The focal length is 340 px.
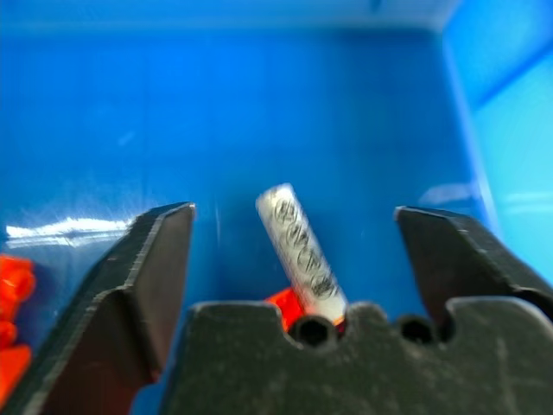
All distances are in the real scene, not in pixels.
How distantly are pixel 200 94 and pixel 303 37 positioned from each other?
0.051 m

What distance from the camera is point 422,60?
0.478 ft

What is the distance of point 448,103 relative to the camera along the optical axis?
141 millimetres

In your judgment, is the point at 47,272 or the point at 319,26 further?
the point at 319,26

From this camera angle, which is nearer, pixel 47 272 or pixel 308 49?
pixel 47 272

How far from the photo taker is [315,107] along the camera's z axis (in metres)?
0.136

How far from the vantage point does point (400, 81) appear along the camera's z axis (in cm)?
14.3

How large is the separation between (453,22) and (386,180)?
75 mm

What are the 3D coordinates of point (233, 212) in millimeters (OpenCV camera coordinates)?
(-14, 2, 121)

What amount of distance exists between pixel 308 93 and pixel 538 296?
0.105 metres

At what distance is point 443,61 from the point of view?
145 millimetres

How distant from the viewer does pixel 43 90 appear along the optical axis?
0.129m

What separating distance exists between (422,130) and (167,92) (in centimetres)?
10.2

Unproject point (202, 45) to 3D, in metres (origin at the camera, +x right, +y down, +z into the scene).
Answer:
(-0.029, -0.067, 0.140)

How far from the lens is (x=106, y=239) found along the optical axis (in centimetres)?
11.6

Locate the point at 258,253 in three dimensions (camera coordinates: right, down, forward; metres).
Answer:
(-0.005, 0.016, 0.118)

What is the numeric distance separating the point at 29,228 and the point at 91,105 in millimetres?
50

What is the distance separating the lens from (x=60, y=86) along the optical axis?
0.130 meters

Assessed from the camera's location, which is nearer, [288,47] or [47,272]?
[47,272]

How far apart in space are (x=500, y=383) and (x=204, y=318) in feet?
0.137

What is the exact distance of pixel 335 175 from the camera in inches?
5.02
